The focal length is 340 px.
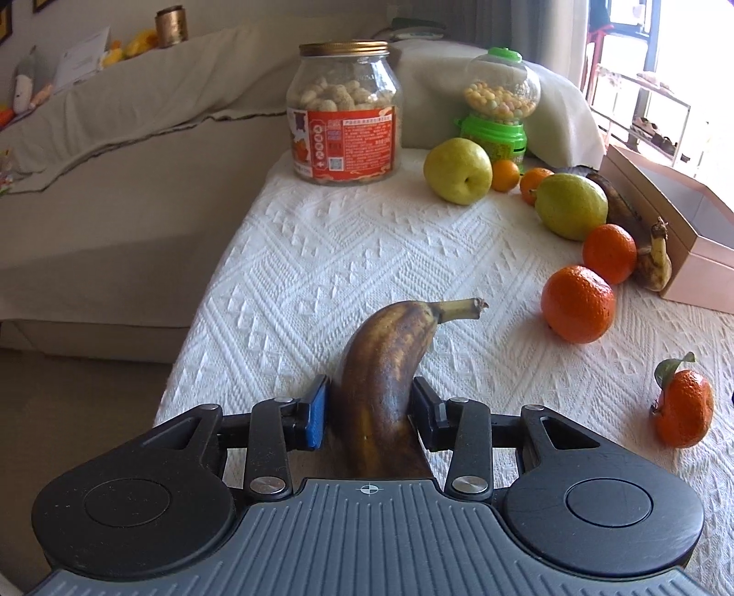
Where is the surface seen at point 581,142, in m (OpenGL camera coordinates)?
(0.270, 0.204, -0.340)

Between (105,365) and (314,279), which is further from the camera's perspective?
(105,365)

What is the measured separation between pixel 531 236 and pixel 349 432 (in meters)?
0.234

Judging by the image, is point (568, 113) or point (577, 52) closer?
point (568, 113)

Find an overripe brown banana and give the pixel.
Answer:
[382,389]

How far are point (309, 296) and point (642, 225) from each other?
0.939 ft

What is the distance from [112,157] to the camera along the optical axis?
2.227 feet

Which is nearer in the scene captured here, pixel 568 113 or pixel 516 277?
pixel 516 277

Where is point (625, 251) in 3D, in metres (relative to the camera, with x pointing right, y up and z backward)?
(0.191, 0.039, -0.201)

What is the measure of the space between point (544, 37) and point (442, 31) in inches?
16.30

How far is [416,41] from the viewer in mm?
469

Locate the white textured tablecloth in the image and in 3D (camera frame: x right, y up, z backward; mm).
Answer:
[348,257], at (-14, 33, -243)

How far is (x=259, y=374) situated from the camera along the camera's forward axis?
174 millimetres

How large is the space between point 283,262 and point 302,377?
9.9 centimetres

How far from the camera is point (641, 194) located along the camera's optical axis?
0.808 feet

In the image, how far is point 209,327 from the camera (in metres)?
0.196

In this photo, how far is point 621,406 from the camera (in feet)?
0.501

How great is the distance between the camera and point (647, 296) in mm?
217

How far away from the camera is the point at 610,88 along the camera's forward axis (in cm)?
171.2
